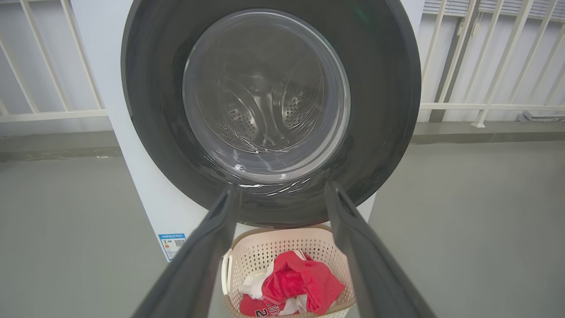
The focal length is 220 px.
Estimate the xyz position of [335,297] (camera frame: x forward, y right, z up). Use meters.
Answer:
(0.431, 0.103, -0.254)

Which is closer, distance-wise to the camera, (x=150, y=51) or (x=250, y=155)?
(x=150, y=51)

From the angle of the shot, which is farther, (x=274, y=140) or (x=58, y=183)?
(x=58, y=183)

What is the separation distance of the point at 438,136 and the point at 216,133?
157.4cm

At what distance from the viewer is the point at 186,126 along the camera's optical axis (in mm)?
434

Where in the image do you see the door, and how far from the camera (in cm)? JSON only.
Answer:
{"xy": [155, 110], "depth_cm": 38.9}

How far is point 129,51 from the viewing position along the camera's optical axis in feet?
1.10

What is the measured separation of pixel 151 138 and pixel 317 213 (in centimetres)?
36.7

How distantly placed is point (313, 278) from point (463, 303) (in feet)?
1.51

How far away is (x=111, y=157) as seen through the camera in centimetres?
128.2

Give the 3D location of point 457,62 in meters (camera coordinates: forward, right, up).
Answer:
(1.453, 1.213, 0.766)

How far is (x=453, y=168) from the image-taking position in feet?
3.91

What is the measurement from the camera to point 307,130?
0.49 m

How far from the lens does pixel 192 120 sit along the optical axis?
44.1 cm

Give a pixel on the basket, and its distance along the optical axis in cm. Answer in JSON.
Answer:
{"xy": [260, 252], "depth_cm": 61.0}

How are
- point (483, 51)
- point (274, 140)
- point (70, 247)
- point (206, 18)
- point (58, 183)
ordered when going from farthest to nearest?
1. point (483, 51)
2. point (58, 183)
3. point (70, 247)
4. point (274, 140)
5. point (206, 18)

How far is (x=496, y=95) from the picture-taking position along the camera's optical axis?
154.9 cm

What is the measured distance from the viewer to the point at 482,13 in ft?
4.13

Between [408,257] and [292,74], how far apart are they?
65.6 cm
